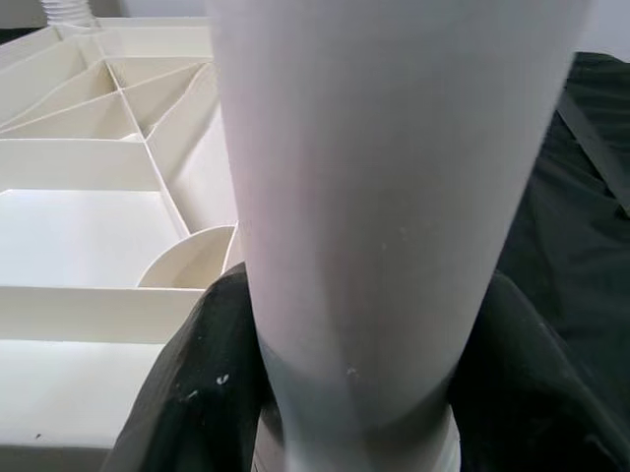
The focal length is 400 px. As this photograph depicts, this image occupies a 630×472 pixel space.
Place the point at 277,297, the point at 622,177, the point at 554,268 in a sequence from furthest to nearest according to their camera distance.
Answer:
the point at 622,177
the point at 554,268
the point at 277,297

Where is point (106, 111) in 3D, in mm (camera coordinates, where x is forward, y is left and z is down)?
(330, 174, -99)

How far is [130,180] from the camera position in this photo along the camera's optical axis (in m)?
0.257

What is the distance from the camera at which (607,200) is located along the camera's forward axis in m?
0.266

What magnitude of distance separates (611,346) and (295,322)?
0.582 feet

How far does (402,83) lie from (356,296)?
0.026 metres

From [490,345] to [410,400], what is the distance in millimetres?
14

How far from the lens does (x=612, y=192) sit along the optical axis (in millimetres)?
273

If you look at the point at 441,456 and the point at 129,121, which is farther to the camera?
the point at 129,121

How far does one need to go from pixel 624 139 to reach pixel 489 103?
406 mm

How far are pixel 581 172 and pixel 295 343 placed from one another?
0.323 m

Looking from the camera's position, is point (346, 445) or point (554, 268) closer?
point (346, 445)

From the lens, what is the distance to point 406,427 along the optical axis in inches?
2.45

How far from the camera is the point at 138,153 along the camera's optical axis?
264mm

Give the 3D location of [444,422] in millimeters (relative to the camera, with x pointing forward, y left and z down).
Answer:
(68, -22, 33)

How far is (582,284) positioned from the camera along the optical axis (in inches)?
7.86

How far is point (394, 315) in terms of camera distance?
0.167 feet

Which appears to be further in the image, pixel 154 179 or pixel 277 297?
pixel 154 179

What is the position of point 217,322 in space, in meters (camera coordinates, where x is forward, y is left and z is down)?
(0.064, 0.016, 0.015)

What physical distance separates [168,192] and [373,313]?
0.696ft

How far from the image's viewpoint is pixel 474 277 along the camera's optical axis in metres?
0.052

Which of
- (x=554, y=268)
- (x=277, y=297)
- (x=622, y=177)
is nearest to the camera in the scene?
(x=277, y=297)

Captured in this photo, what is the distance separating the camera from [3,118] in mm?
312
